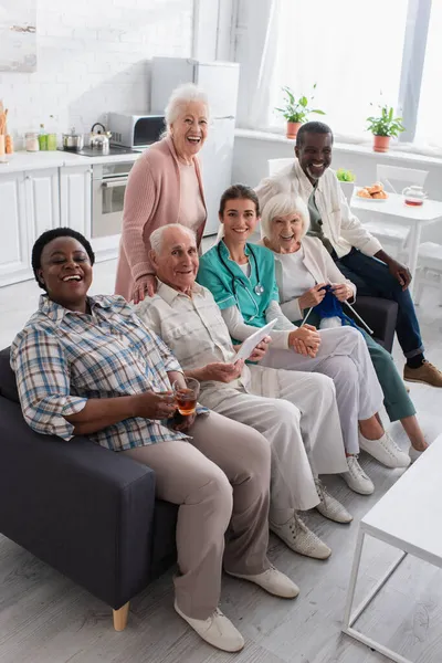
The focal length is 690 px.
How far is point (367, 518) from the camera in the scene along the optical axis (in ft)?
6.17

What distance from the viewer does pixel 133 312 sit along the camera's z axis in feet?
7.18

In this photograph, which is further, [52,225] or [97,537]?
[52,225]

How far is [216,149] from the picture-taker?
5.96 meters

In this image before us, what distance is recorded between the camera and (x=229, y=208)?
2566 millimetres

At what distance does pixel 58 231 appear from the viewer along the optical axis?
2037 mm

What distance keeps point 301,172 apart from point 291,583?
5.93 ft

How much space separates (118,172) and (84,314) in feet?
11.0

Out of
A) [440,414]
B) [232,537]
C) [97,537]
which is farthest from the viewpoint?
[440,414]

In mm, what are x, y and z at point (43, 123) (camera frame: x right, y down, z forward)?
(-1291, -1517, 5047)

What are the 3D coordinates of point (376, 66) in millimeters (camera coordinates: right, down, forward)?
(1310, -2233, 5848)

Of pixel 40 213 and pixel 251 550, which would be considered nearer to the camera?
pixel 251 550

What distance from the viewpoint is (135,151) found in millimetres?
5289

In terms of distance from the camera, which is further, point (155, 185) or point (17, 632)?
point (155, 185)

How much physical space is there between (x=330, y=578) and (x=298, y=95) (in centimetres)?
504

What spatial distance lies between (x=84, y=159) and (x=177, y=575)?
3528mm

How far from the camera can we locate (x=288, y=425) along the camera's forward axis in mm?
2203

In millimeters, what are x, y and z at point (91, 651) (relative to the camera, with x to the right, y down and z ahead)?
(-350, 862, 1867)

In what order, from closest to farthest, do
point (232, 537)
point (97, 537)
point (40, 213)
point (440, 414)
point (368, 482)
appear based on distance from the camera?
point (97, 537) < point (232, 537) < point (368, 482) < point (440, 414) < point (40, 213)

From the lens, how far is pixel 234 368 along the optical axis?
2211 mm

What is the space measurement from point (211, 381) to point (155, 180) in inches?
33.9

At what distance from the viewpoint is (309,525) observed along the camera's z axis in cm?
245

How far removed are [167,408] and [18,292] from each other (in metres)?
2.95
